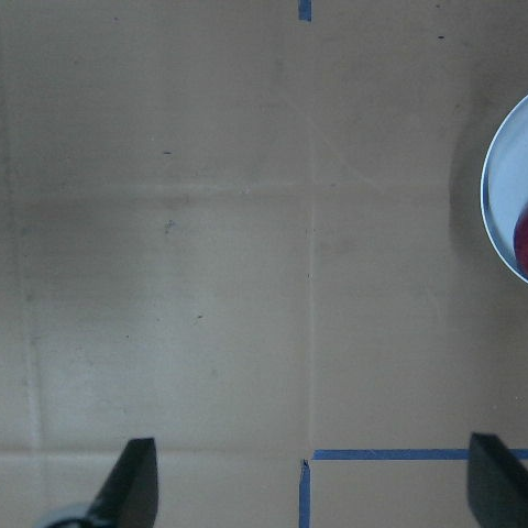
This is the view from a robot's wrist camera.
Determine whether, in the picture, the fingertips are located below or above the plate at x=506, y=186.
The fingertips appear below the plate at x=506, y=186 in the picture.
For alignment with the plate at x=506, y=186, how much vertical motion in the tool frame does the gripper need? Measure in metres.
0.095 m up in the tool frame.
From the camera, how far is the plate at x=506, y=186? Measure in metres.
That's 0.417 m.
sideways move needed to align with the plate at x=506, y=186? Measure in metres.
Close to 0.177 m to the right.
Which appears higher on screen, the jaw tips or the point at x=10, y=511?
The jaw tips are higher in the picture.
